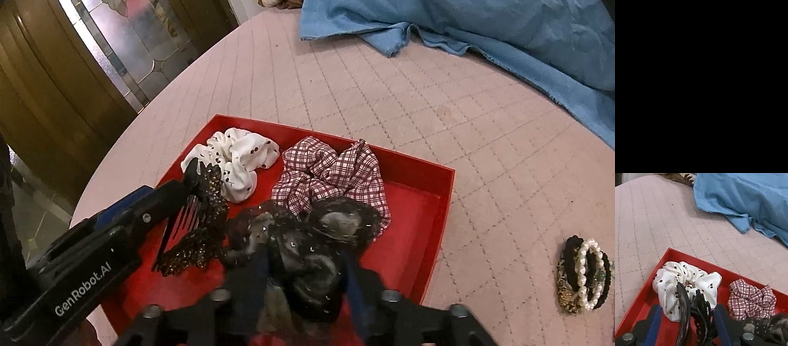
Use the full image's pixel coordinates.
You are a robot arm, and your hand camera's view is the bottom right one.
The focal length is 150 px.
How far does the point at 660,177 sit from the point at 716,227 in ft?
1.275

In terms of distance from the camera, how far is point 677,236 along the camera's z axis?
308 millimetres

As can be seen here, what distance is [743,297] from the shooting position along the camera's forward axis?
0.196 metres

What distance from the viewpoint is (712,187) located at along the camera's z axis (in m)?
0.446

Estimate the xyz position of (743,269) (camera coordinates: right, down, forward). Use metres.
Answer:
(0.083, 0.019, 0.291)

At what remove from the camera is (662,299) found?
16.1cm

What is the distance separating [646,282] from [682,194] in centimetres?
40.2

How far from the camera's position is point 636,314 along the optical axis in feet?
0.495

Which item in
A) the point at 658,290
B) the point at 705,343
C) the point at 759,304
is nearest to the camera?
the point at 705,343

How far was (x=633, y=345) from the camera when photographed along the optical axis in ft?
0.229

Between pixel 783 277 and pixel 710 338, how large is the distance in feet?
0.882

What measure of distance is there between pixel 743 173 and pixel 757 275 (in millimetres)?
376

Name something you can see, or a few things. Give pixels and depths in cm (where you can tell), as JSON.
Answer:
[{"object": "checked scrunchie", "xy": [751, 300], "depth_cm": 19.3}, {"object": "glossy black toothed hair clip", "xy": [690, 329]}, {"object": "bright red tray", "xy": [641, 300], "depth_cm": 15.8}, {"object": "white dotted scrunchie", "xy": [687, 283]}]

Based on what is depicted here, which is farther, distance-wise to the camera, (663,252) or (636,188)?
(636,188)

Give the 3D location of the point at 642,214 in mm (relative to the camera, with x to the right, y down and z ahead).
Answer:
(-142, -112, 336)

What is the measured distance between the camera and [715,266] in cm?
21.6

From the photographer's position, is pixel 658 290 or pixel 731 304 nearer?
pixel 658 290

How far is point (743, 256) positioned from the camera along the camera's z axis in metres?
0.324
